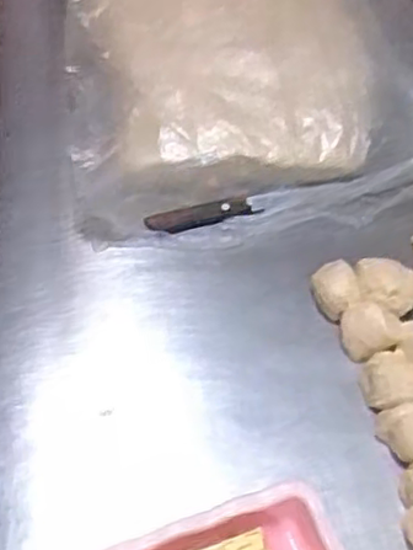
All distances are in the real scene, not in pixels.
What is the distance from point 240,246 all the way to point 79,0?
31.0 cm

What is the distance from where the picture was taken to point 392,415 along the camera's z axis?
574 millimetres

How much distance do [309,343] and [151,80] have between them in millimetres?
276

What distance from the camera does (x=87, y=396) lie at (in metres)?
0.603

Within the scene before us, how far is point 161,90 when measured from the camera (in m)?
0.703

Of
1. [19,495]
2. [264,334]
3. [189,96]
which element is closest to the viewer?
[19,495]

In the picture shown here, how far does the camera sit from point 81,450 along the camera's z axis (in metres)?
0.587

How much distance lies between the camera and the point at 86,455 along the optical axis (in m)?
0.585

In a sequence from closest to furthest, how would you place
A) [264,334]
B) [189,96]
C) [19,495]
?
[19,495] → [264,334] → [189,96]

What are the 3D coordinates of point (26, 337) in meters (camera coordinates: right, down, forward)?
(-0.145, 0.050, 0.626)

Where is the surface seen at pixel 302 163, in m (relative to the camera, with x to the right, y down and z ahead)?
(0.086, -0.100, 0.701)

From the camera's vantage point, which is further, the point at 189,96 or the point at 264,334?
the point at 189,96

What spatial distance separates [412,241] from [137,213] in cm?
24.0

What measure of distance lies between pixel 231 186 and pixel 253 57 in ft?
0.443

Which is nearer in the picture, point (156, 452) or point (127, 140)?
point (156, 452)

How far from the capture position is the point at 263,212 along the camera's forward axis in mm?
701

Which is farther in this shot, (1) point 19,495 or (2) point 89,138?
(2) point 89,138

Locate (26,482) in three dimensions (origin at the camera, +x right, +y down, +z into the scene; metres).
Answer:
(-0.134, 0.154, 0.578)

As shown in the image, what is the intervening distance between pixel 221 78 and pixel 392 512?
40.1 centimetres

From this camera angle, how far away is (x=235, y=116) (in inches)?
27.45

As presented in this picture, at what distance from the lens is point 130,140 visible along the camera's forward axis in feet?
2.150

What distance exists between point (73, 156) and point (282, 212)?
19.0 cm

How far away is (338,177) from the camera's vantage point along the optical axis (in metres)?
0.706
